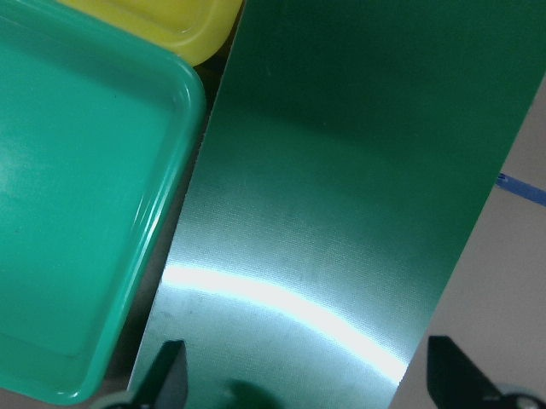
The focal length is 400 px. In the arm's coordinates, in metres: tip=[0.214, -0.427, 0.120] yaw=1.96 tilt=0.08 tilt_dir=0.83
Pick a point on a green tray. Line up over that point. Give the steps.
Green tray: at (101, 106)
Going straight down, the gripper lands at: (292, 289)
Offset right in the image: about -0.115 m
Offset up in the image: about 0.104 m
Image right, in the arm's axes = (cos(yaw), sin(yaw)) = (cos(1.96), sin(1.96)) = (-0.379, 0.925)
Image up, in the arm's axes = (-sin(yaw), cos(yaw)) = (-0.925, -0.379)
Move = offset right * image right + offset up * image up = -0.115 * (-0.379, 0.925) + 0.104 * (-0.925, -0.379) = (-0.053, -0.146) m
Target = tip + move = (0.214, -0.427) + (-0.053, -0.146) = (0.161, -0.573) m
Length of the move = sqrt((-0.053)^2 + (-0.146)^2) = 0.155 m
Lined up before moving (within 0.02 m)? 0.155 >= 0.02, so no
